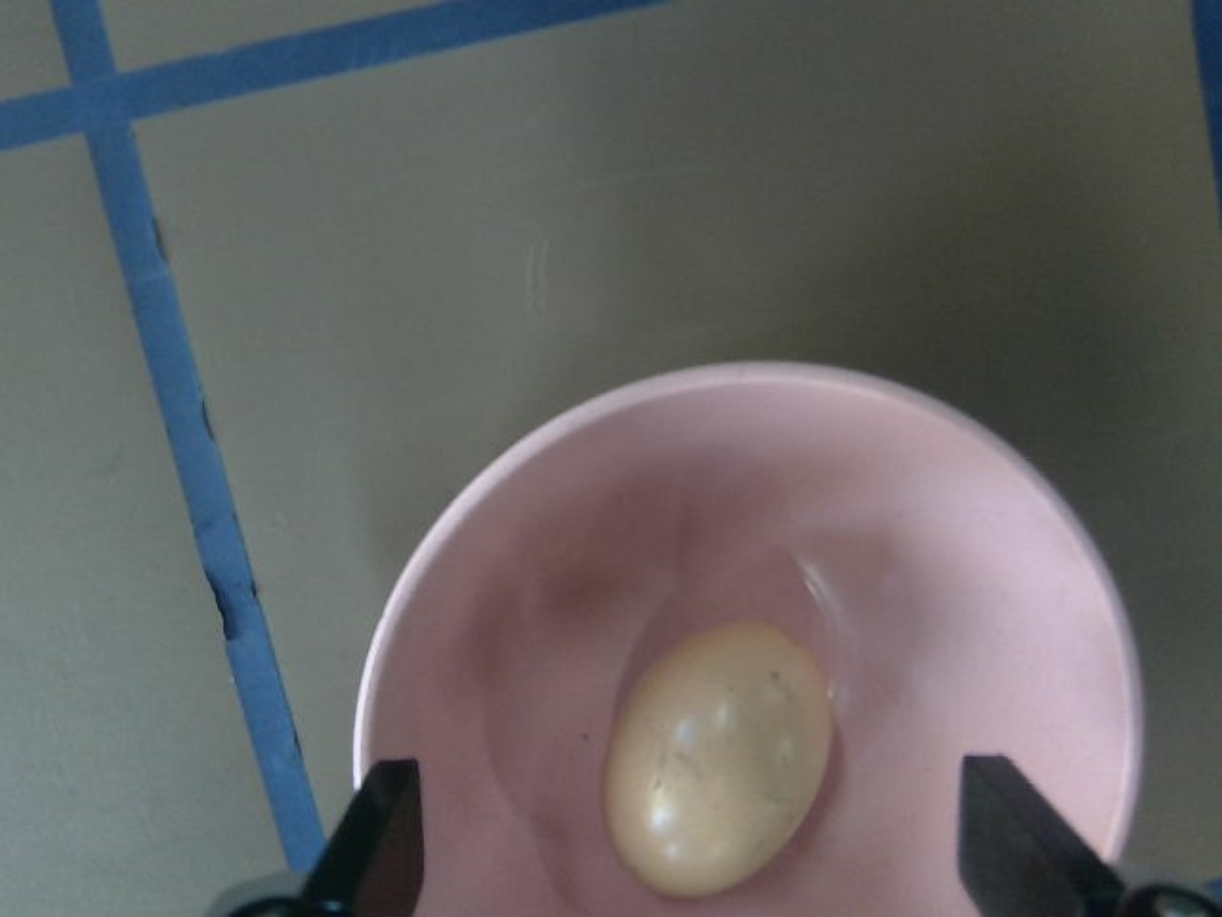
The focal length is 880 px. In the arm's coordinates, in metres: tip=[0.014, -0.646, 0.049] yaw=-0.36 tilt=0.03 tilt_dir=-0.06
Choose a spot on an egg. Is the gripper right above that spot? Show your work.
Egg: pixel (718, 746)
Where the gripper would land: (674, 737)
Gap right in the image ≈ 0.009 m
Gap up in the image ≈ -0.001 m
Image right, in the arm's axes = (cos(yaw), sin(yaw)) = (cos(-0.36), sin(-0.36)) = (0.936, -0.352)
Image up, in the arm's axes = (-sin(yaw), cos(yaw)) = (0.352, 0.936)
Move = gap right × image right + gap up × image up = 0.009 × (0.936, -0.352) + (-0.001) × (0.352, 0.936) = (0.008, -0.004) m
Goal = tip + move = (0.014, -0.646) + (0.008, -0.004) = (0.022, -0.650) m
Distance to move = √(0.008² + (-0.004)²) = 0.009 m
Lined up (within 0.02 m)? 0.009 < 0.02, so yes
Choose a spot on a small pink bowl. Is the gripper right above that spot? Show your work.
Small pink bowl: pixel (816, 501)
Where the gripper would land: (674, 737)
Gap right in the image ≈ 0.031 m
Gap up in the image ≈ 0.046 m
Image right, in the arm's axes = (cos(yaw), sin(yaw)) = (cos(-0.36), sin(-0.36)) = (0.936, -0.352)
Image up, in the arm's axes = (-sin(yaw), cos(yaw)) = (0.352, 0.936)
Move = gap right × image right + gap up × image up = 0.031 × (0.936, -0.352) + 0.046 × (0.352, 0.936) = (0.045, 0.032) m
Goal = tip + move = (0.014, -0.646) + (0.045, 0.032) = (0.059, -0.614) m
Distance to move = √(0.045² + 0.032²) = 0.055 m
Lined up (within 0.02 m)? 0.055 ≥ 0.02, so no
